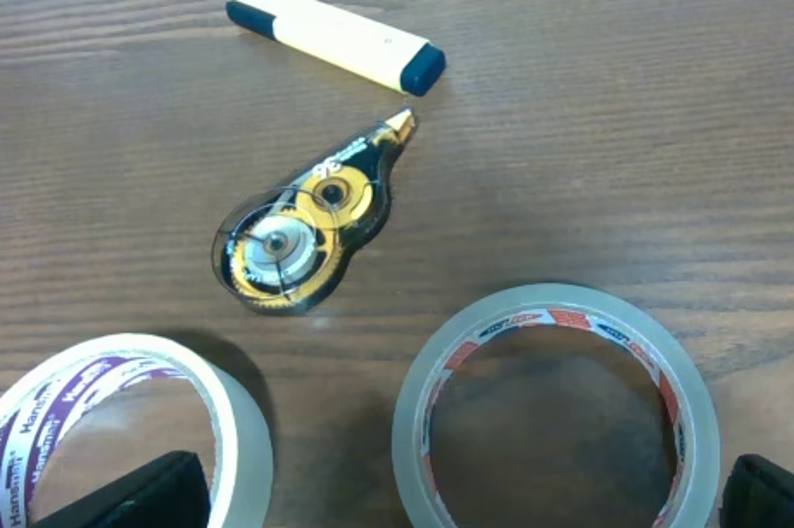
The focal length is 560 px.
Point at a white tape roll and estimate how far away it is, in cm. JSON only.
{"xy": [109, 358], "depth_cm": 18.0}
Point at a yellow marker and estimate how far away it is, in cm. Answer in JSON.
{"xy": [335, 37], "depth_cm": 25.0}
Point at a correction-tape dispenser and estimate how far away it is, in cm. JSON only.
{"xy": [299, 235], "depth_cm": 20.5}
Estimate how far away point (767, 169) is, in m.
0.206
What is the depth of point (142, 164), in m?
0.245
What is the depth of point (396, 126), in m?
0.227
